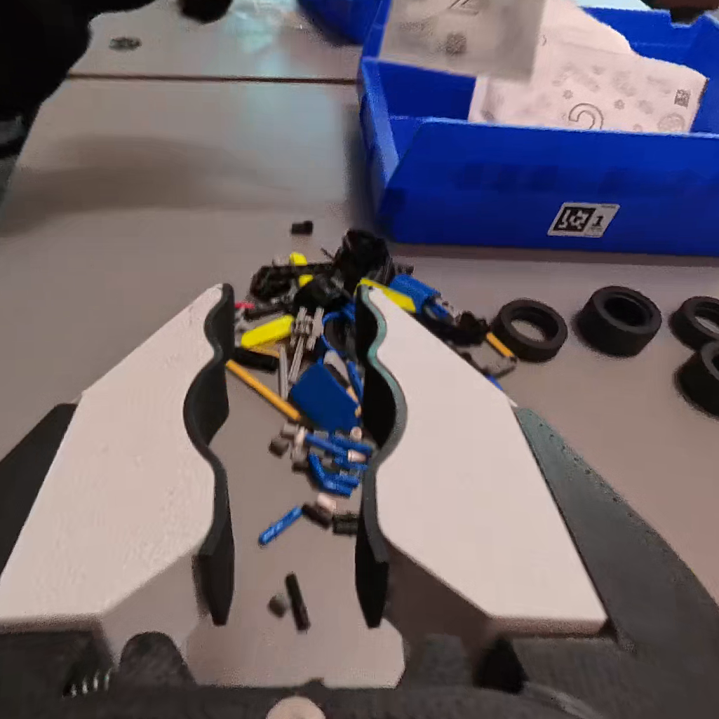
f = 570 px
<question>Check the photo: how much farther is the spot at (258, 64) than the spot at (50, 287)? (Unit: millimeters) Return JSON.</question>
<answer>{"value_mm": 235}</answer>
<question>Checking: how far is the spot at (245, 642) from my camera right now? (Unit: millimeters) Return JSON.</question>
<answer>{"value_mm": 238}</answer>
<question>Hey, which is nearer the camera, the spot at (347, 375) or the spot at (11, 568)? Return JSON.</question>
<answer>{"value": "spot at (11, 568)"}</answer>
<question>Seen from the camera, which is farther off, the spot at (154, 224) or the spot at (285, 443)? Return JSON.</question>
<answer>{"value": "spot at (154, 224)"}</answer>
<question>how far is it the spot at (347, 375) to the spot at (154, 224)
(Unit: millimeters) Return JSON.</question>
<answer>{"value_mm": 197}</answer>
